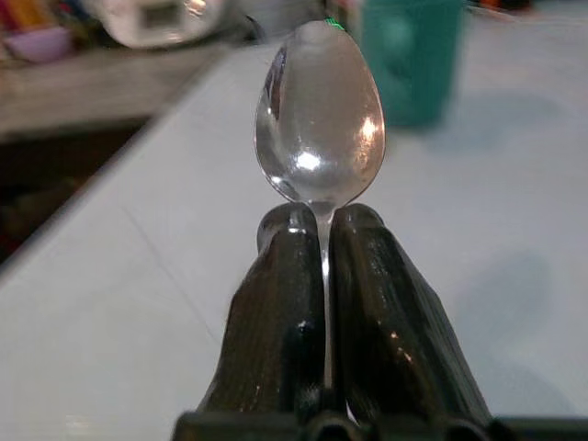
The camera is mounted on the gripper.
closer: the spoon seen at [320, 116] or point [49, 355]: The spoon seen at [320, 116]
closer: point [151, 44] or point [66, 65]: Point [151, 44]
closer: point [37, 319] or point [149, 367]: Point [149, 367]
closer: point [196, 307] or point [173, 236]: Point [196, 307]
spatial distance the spoon seen at [320, 116] to point [37, 319]: 6.9 in
